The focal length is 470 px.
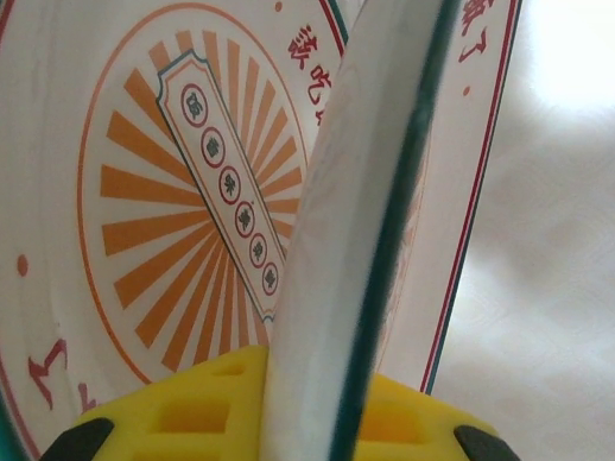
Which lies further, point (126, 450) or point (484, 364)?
point (484, 364)

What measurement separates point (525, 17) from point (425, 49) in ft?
0.89

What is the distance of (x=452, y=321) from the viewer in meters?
0.38

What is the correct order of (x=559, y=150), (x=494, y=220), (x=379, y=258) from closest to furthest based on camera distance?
(x=379, y=258) < (x=559, y=150) < (x=494, y=220)

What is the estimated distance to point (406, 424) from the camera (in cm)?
6.6

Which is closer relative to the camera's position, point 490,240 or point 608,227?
point 608,227

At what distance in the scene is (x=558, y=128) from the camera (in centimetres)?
29.6

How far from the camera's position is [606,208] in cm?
30.5

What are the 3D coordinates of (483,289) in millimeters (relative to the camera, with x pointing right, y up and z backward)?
(134, -45, -362)

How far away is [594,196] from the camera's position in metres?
0.30

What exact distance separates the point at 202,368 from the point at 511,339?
34.5 centimetres

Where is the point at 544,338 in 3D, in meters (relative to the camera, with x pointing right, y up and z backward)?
(0.179, -0.081, -0.360)

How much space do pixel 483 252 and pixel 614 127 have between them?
0.11 meters

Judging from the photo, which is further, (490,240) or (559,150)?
(490,240)

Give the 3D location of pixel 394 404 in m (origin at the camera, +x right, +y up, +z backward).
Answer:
(0.013, -0.026, -0.071)

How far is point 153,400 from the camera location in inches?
2.72

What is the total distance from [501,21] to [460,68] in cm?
1.9

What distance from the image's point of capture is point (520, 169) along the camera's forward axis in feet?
1.03

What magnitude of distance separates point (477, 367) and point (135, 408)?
0.38 metres

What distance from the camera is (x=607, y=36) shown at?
0.877ft

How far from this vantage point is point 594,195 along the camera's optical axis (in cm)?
30.5

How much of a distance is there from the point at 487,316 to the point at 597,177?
13.0 cm

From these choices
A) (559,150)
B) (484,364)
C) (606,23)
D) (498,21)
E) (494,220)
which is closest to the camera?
(498,21)
